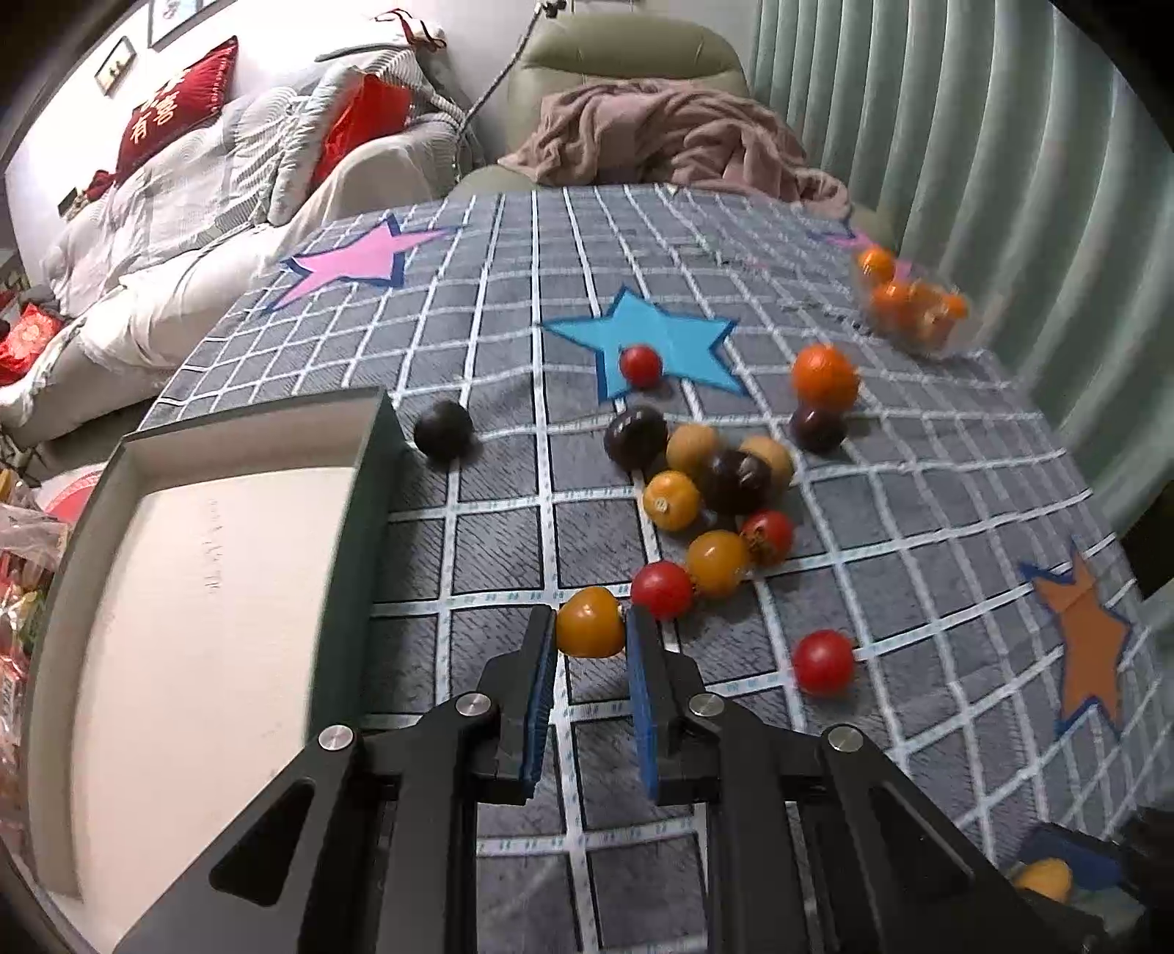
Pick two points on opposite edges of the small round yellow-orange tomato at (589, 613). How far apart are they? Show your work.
Real size: about 2.0 cm
Edges: (589, 586), (589, 658)
Size in the image = 658 - 586 = 72 px
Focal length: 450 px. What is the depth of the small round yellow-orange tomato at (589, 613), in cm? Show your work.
Depth = focal length * real size / size in the image = 450 * 2.0 / 72 = 12.5 cm
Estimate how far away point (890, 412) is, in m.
0.227
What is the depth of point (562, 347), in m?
0.249
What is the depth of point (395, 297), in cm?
29.8
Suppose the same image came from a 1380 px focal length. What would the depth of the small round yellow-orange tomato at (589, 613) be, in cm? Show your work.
Depth = focal length * real size / size in the image = 1380 * 2.0 / 72 = 38.3 cm
